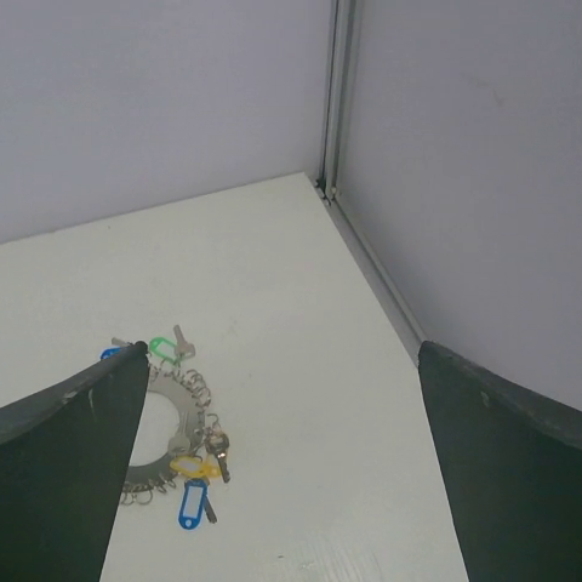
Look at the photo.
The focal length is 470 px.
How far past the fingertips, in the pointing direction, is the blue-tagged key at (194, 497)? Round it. 7 centimetres
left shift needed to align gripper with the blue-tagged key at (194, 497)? yes
